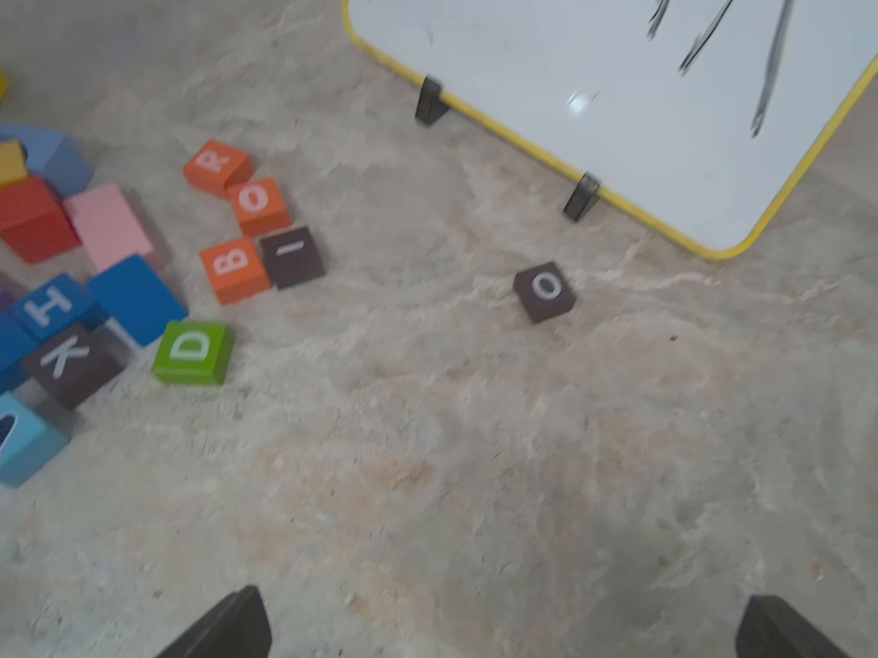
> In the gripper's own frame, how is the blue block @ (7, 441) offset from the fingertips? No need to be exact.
Left by 9 inches, then down by 2 inches, then forward by 5 inches.
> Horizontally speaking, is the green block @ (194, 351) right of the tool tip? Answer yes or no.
No.
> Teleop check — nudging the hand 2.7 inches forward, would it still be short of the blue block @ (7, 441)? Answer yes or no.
Yes.
